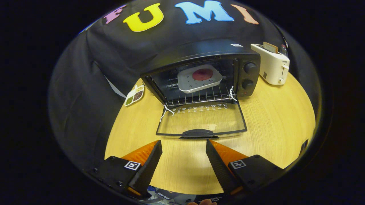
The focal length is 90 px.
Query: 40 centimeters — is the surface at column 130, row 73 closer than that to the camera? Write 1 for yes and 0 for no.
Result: 0
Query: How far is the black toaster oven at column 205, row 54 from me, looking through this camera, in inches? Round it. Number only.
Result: 7
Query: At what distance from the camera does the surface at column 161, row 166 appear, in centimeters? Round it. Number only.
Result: 20
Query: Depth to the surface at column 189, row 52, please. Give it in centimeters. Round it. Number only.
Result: 23
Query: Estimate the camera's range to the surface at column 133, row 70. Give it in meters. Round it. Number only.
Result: 0.65
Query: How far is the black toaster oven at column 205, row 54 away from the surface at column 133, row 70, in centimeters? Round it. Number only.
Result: 70
